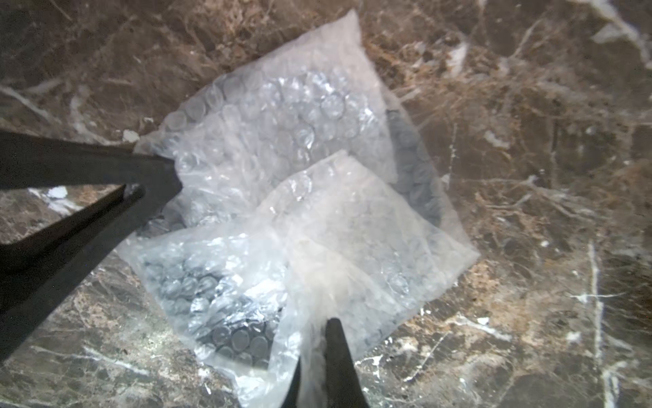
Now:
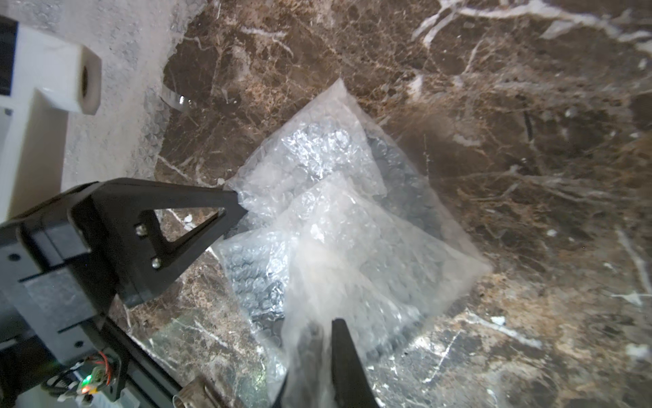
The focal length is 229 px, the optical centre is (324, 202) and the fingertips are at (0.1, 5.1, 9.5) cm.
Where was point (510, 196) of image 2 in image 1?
[521, 206]
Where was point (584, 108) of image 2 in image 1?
[601, 128]
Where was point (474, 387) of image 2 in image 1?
[449, 378]
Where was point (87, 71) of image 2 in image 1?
out of view
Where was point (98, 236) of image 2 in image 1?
out of view
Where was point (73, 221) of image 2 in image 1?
out of view
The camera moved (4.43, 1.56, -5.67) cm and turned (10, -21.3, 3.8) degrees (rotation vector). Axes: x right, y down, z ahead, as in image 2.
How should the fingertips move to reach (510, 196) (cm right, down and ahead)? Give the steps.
In image 1: (521, 206)
Lens distortion: small
Without the rotation = (521, 206) rotated by (-10, 21.3, -3.8) degrees = (764, 237)
Shift in x = 764 − 510 = 254 px
Pixels from centre = 764 − 324 = 440 px
Depth = (focal length × move right − pixels from centre × move ahead) / shift = (229 × 4.43 − 440 × (-5.67)) / 254 = (1014.47 − (-2494.8)) / 254 = 3509.27 / 254 = 13.8 cm
Right of the camera = (x − centre x) × depth / focal length = (510 − 324) × 13.8 / 229 = 11.2 cm
Down from the camera = (y − centre y) × depth / focal length = (196 − 202) × 13.8 / 229 = -0.4 cm
From the fingertips = (right, down, depth) − fingertips = (11.2, -0.4, 13.8) − (0.1, 5.1, 9.5) = (11.1, -5.5, 4.3) cm
Between the fingers? no
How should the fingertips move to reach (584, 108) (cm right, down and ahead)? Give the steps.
In image 1: (601, 128)
Lens distortion: small
Without the rotation = (601, 128) rotated by (-10, 21.3, -3.8) degrees = (946, 86)
Shift in x = 946 − 584 = 362 px
Pixels from centre = 946 − 324 = 622 px
Depth = (focal length × move right − pixels from centre × move ahead) / shift = (229 × 4.43 − 622 × (-5.67)) / 362 = (1014.47 − (-3526.74)) / 362 = 4541.21 / 362 = 12.5 cm
Right of the camera ≈ 14.2 cm
Down from the camera ≈ -4.8 cm
From the fingertips = (right, down, depth) − fingertips = (14.2, -4.8, 12.5) − (0.1, 5.1, 9.5) = (14.1, -9.9, 3.0) cm
Between the fingers? no
